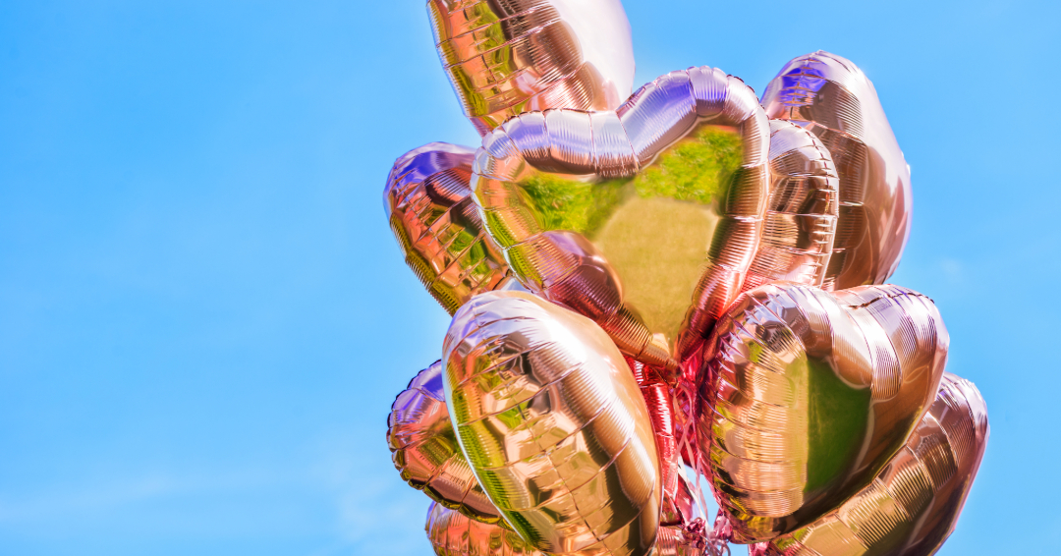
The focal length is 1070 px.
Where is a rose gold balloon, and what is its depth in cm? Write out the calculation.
Location: (629, 212)
Edges: (491, 236), (767, 181)
Size in pixels = sqrt((767 - 491)^2 + (236 - 181)^2) = 281 px
Actual size ≈ 41.0 cm
Depth = focal length * actual size / size in pixels = 1070 * 41.0 / 281 = 156.1 cm
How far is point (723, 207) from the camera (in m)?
1.551
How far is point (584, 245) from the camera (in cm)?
155.7
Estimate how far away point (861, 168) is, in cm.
178.8
